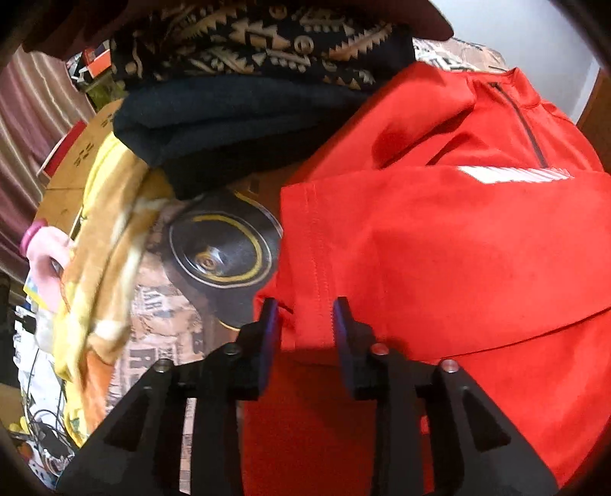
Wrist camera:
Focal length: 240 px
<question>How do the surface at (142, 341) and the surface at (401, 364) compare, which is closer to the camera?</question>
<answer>the surface at (401, 364)</answer>
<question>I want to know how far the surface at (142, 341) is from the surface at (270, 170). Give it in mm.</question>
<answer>approx. 200 mm</answer>
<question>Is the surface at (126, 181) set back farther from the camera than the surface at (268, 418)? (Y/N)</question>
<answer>Y</answer>
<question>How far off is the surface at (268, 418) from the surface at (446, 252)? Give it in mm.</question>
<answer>approx. 135 mm</answer>
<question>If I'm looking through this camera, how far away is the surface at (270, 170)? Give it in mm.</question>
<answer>approx. 215 mm</answer>
